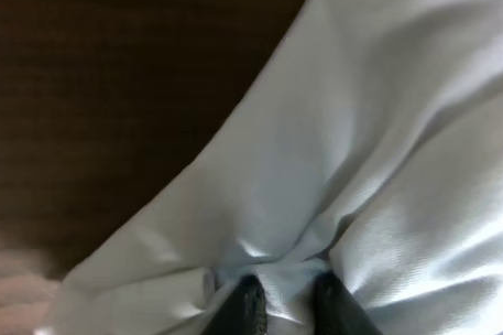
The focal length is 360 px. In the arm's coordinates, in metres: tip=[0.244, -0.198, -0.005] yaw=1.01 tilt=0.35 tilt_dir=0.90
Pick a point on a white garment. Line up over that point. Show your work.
White garment: at (416, 163)
Spot straight below the gripper: (286, 292)
Offset right in the picture ≈ 0.037 m
Offset up in the picture ≈ 0.031 m
Picture right, in the arm's axes = (cos(yaw), sin(yaw)) = (cos(1.01), sin(1.01)) = (0.532, 0.847)
Picture up, in the arm's axes = (-sin(yaw), cos(yaw)) = (-0.847, 0.532)
Move = offset right · picture right + offset up · picture up = 0.037 · (0.532, 0.847) + 0.031 · (-0.847, 0.532) = (-0.007, 0.048) m
New position = tip + move = (0.244, -0.198) + (-0.007, 0.048) = (0.237, -0.150) m
Distance to move = √((-0.007)² + 0.048²) = 0.049 m
Already lined up (within 0.02 m)? 0.049 ≥ 0.02, so no
